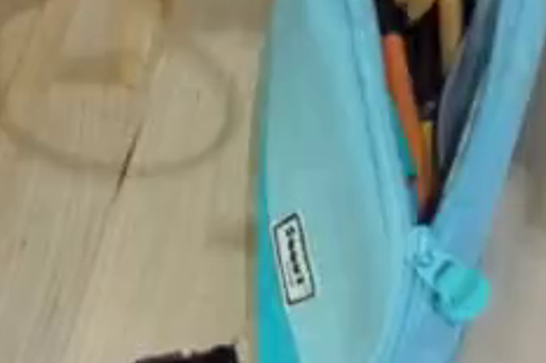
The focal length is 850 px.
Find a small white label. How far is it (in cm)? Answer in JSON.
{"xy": [291, 251], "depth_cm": 32.0}
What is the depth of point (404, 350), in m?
0.29
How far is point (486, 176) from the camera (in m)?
0.28
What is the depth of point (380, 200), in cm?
27.3
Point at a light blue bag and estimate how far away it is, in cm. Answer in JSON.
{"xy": [371, 286], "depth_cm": 28.3}
